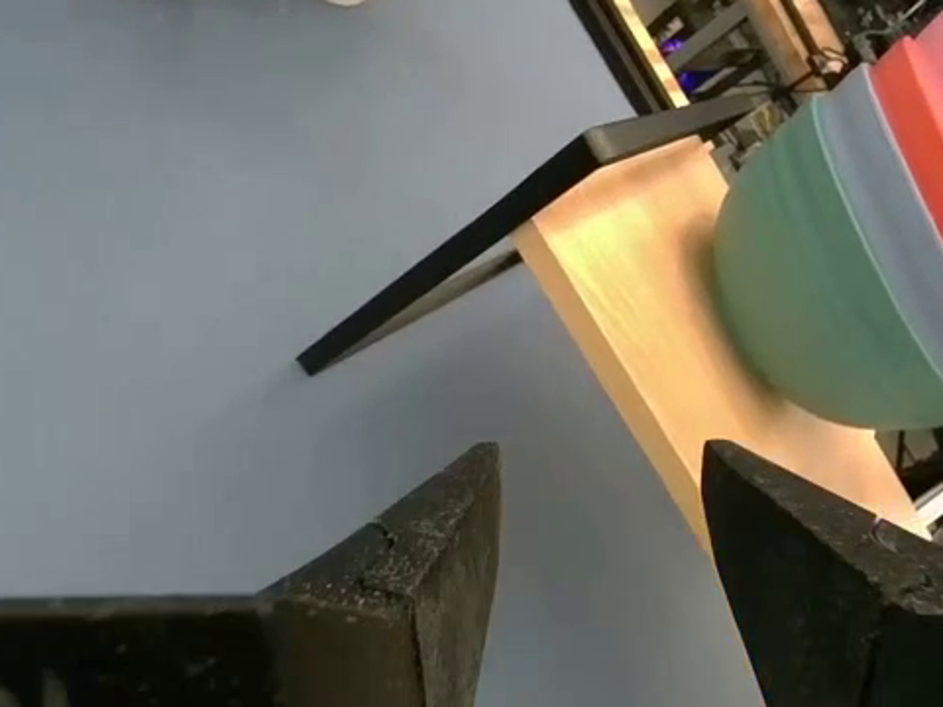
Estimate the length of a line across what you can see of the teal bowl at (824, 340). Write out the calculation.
Physical span ~ 12.0 cm
Opposite edges: (749, 163), (883, 427)
Span in the image = sqrt((883 - 749)**2 + (427 - 163)**2) = 296 px
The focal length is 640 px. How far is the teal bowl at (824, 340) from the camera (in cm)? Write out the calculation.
Distance = focal length * physical span / span in the image = 640 * 12.0 / 296 = 25.9 cm
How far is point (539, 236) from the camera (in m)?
0.218
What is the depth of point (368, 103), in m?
0.408
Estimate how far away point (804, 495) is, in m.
0.082
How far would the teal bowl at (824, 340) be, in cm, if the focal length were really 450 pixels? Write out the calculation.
Distance = focal length * physical span / span in the image = 450 * 12.0 / 296 = 18.2 cm
